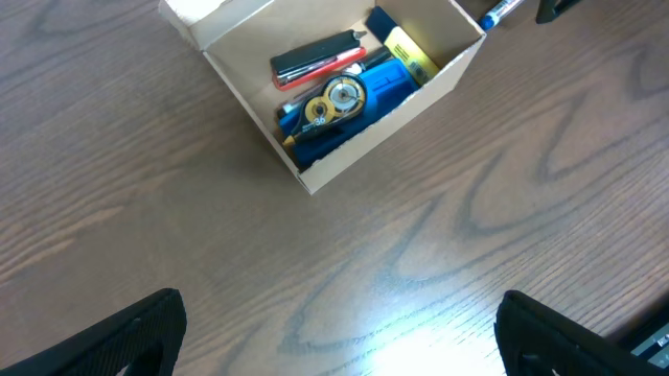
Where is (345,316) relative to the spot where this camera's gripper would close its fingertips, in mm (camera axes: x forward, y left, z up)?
(238, -9, -92)

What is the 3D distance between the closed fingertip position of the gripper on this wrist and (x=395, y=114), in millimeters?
212

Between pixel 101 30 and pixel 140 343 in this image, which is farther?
pixel 101 30

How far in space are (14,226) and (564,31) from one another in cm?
64.3

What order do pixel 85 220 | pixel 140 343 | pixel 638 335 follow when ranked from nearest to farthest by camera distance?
pixel 140 343 < pixel 638 335 < pixel 85 220

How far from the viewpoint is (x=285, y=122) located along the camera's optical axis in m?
0.351

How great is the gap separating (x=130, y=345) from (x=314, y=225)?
27.9cm

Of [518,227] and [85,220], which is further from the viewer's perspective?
[85,220]

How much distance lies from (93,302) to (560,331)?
41.8cm

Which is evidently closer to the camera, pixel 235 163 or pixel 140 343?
pixel 140 343

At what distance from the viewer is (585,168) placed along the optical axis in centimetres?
34.7

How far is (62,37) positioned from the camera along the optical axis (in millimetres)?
405

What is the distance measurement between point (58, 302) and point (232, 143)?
0.245 meters

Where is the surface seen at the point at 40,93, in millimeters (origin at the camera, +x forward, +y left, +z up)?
(393, 347, 112)

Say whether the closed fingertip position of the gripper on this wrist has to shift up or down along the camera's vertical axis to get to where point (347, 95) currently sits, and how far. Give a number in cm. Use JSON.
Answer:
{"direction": "up", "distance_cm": 12.5}

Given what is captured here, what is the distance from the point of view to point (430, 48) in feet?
1.126

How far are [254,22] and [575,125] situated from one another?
1.111 feet

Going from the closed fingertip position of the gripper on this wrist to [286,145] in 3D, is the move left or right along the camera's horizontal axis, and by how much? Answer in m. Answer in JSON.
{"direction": "left", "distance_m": 0.047}

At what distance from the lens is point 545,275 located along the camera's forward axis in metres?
0.331

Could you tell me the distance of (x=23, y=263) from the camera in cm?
35.9

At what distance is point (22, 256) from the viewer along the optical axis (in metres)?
0.360

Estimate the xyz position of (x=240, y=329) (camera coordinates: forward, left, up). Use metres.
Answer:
(0.336, 0.095, -0.140)

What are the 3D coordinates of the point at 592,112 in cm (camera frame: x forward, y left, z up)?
(35.7, -27.1, 8.2)

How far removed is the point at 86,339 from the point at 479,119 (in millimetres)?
373

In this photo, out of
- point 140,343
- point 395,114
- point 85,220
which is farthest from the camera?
point 85,220

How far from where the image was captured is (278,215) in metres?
0.354

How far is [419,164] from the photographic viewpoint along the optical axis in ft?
1.169
